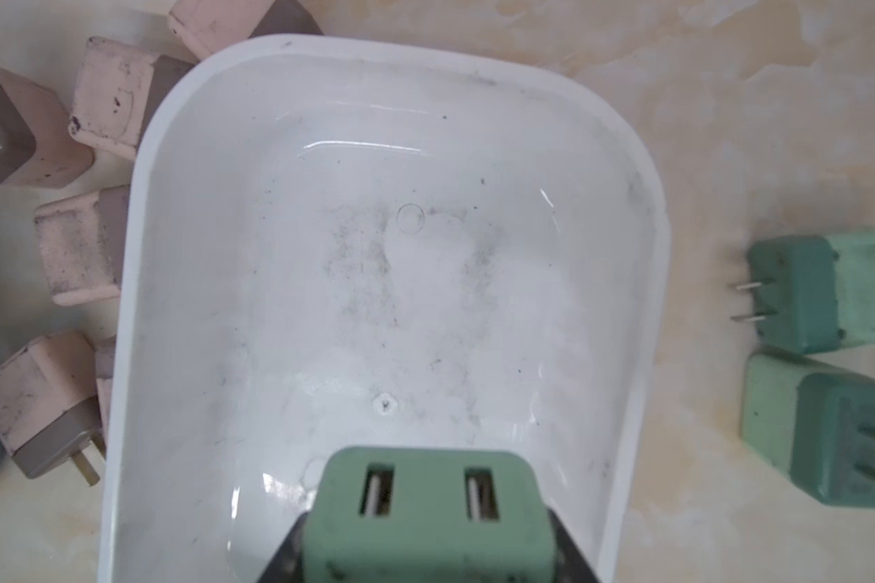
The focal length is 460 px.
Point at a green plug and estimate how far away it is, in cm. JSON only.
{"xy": [825, 417], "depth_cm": 16.1}
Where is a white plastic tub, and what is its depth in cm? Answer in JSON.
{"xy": [397, 253], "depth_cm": 20.6}
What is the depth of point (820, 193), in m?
0.196
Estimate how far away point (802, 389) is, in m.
0.170
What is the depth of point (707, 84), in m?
0.195
